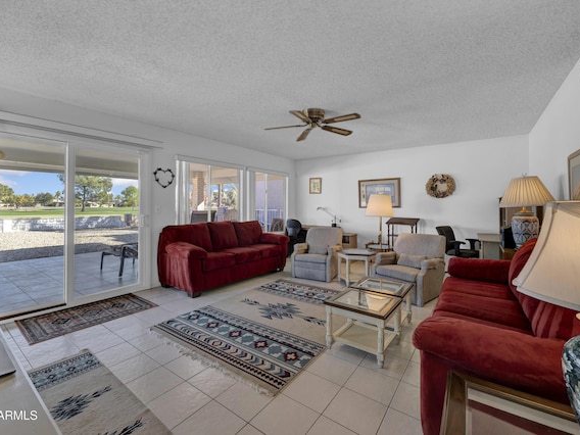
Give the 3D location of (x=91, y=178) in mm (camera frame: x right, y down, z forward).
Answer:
(-2690, -532, 3600)

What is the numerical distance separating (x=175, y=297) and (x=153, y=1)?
3.26m

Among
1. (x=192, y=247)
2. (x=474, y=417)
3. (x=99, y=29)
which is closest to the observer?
(x=474, y=417)

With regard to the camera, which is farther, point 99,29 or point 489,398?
point 99,29

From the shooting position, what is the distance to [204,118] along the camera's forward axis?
12.5ft

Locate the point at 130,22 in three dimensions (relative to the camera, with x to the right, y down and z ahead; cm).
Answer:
(-109, -133, 182)

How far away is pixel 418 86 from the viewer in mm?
2751

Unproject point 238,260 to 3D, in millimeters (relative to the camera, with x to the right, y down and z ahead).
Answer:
(-825, 697, 4241)

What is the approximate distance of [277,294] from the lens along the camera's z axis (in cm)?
371

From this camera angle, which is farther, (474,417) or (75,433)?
(75,433)

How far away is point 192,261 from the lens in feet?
11.8

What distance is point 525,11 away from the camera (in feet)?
5.56

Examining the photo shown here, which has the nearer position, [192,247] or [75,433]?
[75,433]

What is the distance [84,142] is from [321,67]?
124 inches

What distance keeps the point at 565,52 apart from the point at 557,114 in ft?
3.46

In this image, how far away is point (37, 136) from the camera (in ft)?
10.0

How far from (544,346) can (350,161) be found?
5.61 metres

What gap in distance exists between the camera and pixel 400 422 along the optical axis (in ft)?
5.06

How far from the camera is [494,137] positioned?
4721 millimetres

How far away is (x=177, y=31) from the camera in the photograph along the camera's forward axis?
1896 mm

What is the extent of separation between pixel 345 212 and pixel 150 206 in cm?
424

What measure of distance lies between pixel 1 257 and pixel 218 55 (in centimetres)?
351

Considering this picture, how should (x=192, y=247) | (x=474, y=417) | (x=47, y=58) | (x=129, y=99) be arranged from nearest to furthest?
(x=474, y=417) < (x=47, y=58) < (x=129, y=99) < (x=192, y=247)
